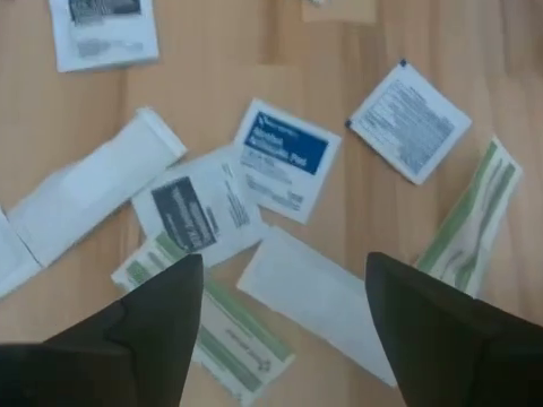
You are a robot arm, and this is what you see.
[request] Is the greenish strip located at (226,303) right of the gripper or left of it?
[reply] left
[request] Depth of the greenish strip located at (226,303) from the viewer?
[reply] 17.5 centimetres
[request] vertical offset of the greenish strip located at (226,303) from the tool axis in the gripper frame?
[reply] down 5.0 centimetres
